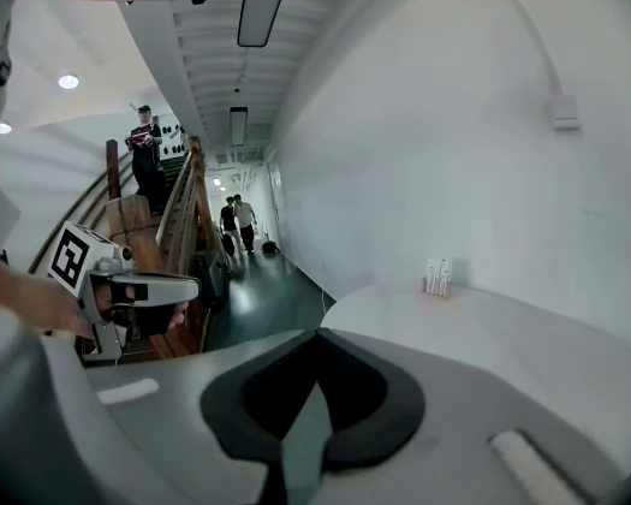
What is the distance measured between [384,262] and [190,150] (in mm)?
2881

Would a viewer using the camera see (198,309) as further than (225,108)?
No

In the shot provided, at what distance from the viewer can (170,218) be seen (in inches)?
43.63

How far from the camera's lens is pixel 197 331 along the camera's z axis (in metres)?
1.36

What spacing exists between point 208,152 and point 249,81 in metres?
2.10

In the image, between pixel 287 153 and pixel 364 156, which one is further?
pixel 287 153

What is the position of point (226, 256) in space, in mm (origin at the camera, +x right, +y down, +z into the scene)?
(-1817, 102, 3513)

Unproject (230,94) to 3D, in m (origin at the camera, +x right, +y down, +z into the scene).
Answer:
(-1.059, -1.912, 1.642)

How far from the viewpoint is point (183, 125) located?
1718mm

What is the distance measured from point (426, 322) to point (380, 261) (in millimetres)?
654

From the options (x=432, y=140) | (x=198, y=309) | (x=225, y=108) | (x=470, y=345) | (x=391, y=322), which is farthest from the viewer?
(x=225, y=108)

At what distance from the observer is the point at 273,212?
392.1cm

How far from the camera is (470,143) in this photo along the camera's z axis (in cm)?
45.6

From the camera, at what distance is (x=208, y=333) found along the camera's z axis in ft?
5.25

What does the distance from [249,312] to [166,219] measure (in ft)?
4.45

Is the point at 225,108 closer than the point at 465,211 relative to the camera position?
No

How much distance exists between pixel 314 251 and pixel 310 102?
1.60 meters

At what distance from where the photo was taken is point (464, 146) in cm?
48.0

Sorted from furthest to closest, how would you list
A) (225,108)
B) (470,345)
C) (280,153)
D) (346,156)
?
1. (280,153)
2. (225,108)
3. (346,156)
4. (470,345)

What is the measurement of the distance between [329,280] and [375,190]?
118.1 cm

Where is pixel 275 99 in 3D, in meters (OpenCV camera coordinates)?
(-0.552, -2.078, 1.970)

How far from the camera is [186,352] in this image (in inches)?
30.96

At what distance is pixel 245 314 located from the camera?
1973 mm
